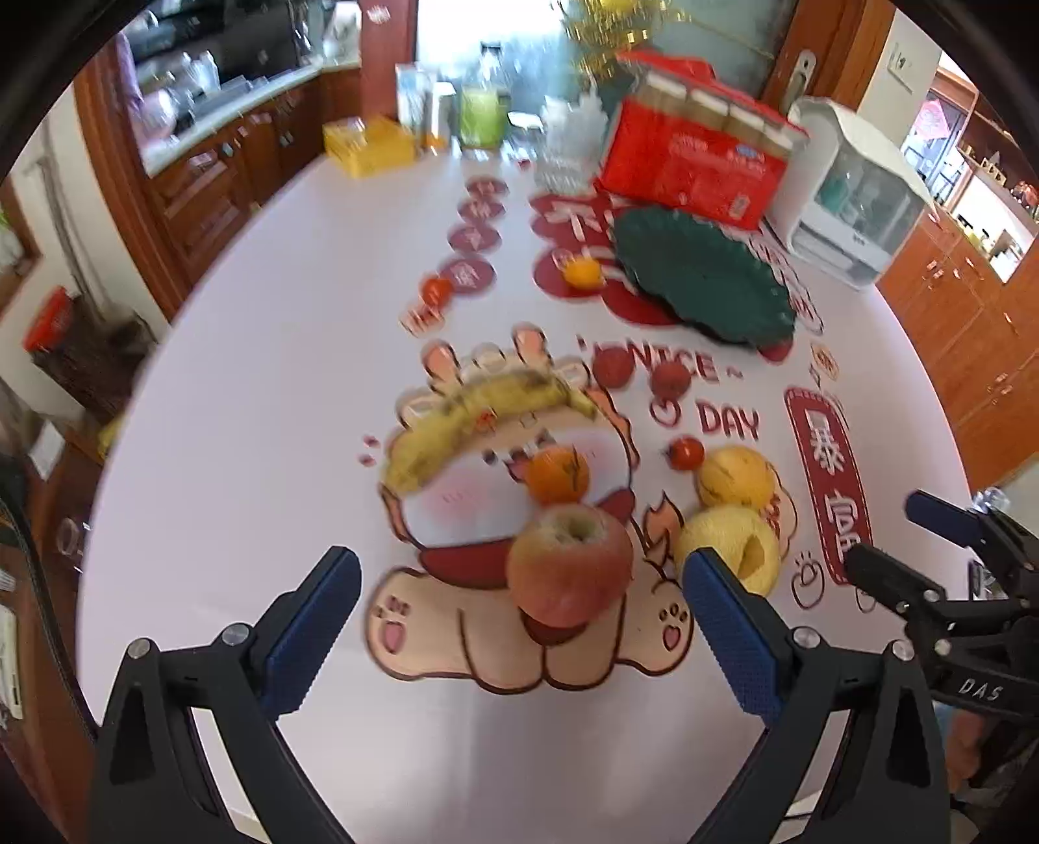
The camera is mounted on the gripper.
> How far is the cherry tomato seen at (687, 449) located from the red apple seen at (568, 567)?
They're about 13.4cm apart.
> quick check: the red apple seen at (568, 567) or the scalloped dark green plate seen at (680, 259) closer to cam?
It looks like the red apple is nearer.
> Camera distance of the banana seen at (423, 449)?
That's 23.1cm.
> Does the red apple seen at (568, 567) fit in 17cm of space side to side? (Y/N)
Y
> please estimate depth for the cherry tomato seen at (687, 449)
26.4cm.
